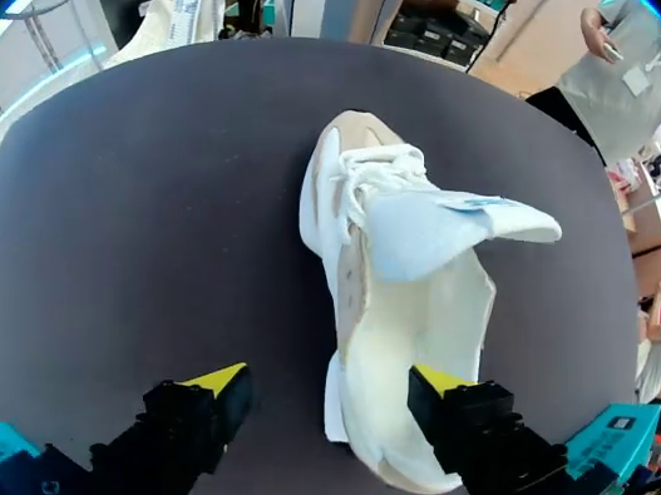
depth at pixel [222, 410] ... 2.7 inches
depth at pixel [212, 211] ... 8.8 inches
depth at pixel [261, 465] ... 6.5 inches
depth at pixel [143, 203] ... 8.5 inches
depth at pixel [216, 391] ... 2.8 inches
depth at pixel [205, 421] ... 2.3 inches
